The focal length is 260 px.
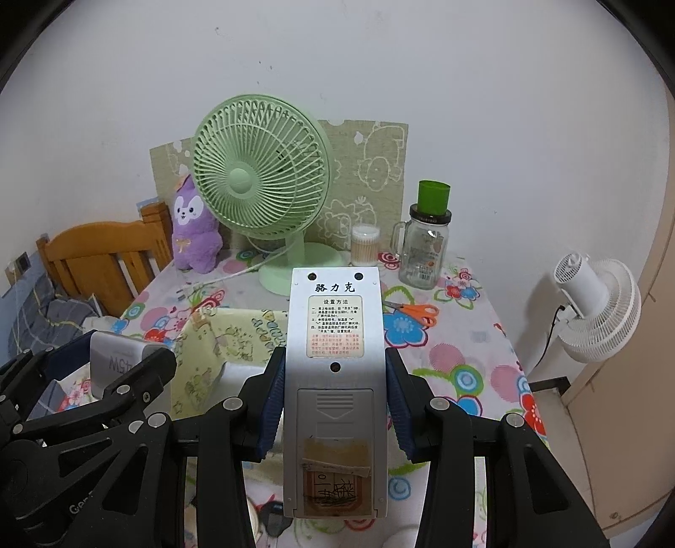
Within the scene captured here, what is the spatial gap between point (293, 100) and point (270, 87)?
0.06 metres

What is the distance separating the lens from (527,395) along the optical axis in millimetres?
258

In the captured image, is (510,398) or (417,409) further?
(510,398)

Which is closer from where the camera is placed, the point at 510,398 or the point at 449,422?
the point at 449,422

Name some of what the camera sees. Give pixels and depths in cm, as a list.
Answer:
- remote control (336, 380): 10.3 cm

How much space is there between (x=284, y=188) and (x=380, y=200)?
279 mm

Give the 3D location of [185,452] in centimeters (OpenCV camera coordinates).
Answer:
(-4.8, 5.2, 6.1)

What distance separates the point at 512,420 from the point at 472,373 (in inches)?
10.98

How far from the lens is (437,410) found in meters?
0.07

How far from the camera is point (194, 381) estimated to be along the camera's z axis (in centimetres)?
23.9

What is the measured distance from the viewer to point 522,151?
15.79 inches

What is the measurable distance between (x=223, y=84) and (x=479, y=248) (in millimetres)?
681

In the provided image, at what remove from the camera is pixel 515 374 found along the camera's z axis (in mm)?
290

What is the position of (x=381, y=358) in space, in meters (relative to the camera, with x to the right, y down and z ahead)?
(0.020, 0.029, 0.107)

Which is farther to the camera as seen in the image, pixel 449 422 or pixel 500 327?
pixel 500 327

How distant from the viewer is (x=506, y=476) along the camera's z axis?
1.77 inches

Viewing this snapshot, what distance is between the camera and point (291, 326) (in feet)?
0.38

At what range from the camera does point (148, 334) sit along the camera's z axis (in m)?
0.36
